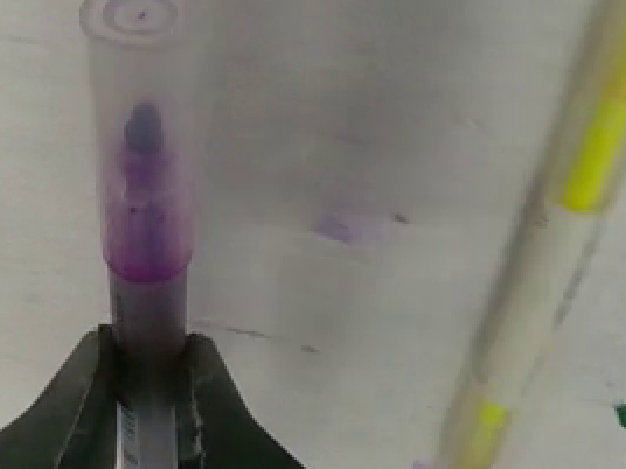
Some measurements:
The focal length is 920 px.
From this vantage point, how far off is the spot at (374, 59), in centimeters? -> 13.8 centimeters
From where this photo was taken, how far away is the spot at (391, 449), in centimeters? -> 20.7 centimeters
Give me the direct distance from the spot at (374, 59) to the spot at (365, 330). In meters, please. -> 0.062 meters
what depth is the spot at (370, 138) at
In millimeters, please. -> 149 millimeters
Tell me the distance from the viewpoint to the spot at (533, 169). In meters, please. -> 0.148 meters
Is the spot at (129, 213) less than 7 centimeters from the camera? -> no
